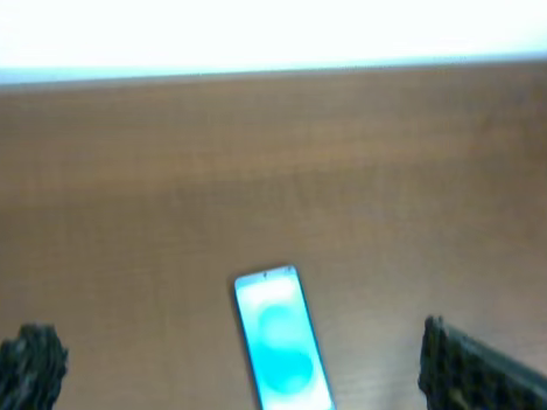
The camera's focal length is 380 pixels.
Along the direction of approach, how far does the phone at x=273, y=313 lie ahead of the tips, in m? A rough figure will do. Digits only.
0.25
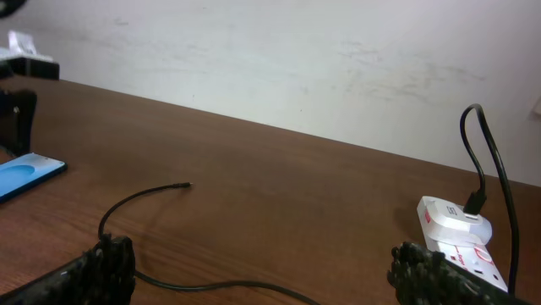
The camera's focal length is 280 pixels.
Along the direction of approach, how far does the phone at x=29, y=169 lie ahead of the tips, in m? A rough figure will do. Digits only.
0.26
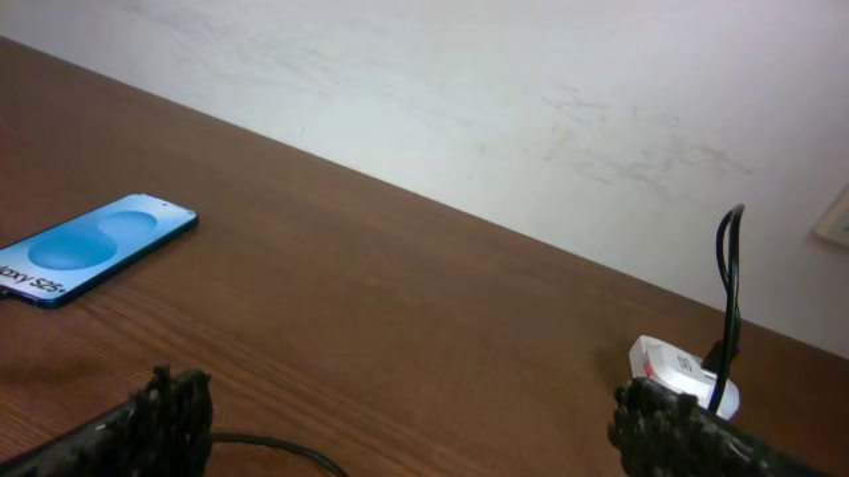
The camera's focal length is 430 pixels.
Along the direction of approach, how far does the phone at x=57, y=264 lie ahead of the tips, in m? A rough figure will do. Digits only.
0.21
